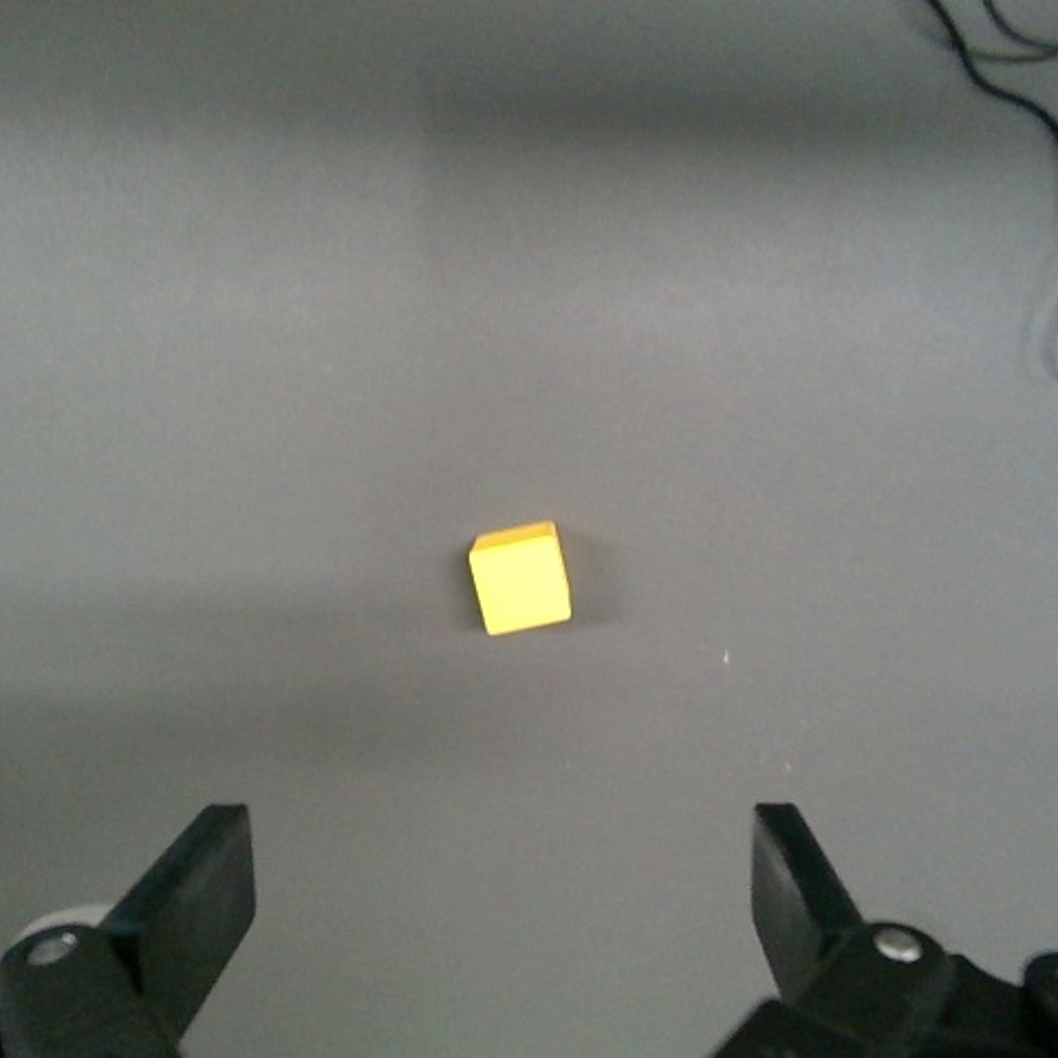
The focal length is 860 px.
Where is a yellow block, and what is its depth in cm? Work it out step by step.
Location: (519, 563)
Edge pixels: (477, 587), (563, 569)
Size in the image = √((563 - 477)² + (587 - 569)²) = 88 px
Real size ≈ 5.1 cm
Depth = focal length · real size / size in the image = 860 · 5.1 / 88 = 49.8 cm
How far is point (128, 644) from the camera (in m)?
0.554
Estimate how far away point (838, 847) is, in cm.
57.5
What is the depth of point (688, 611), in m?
0.546
